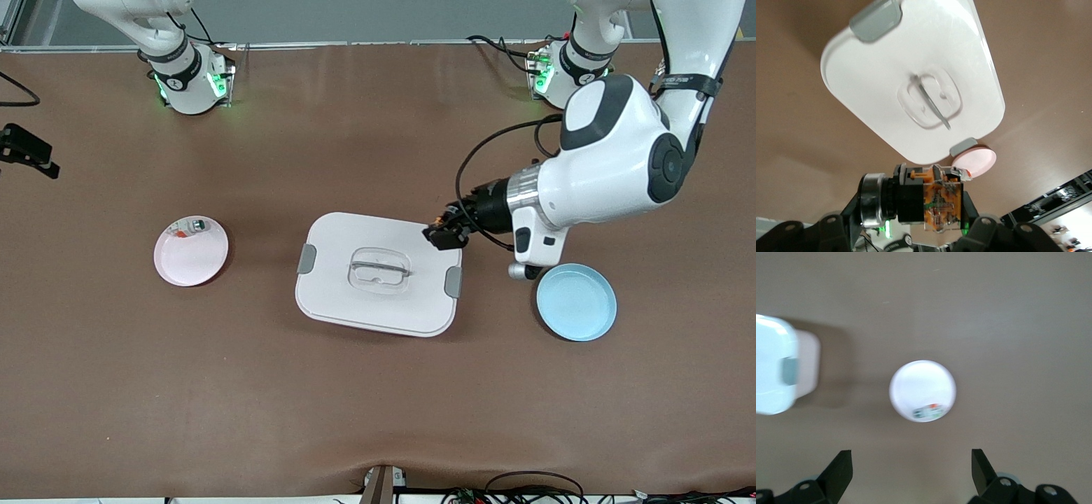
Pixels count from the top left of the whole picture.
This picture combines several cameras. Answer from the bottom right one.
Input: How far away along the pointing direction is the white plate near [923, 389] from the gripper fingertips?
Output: 44.6cm.
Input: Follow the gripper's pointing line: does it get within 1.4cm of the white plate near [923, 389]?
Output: No.
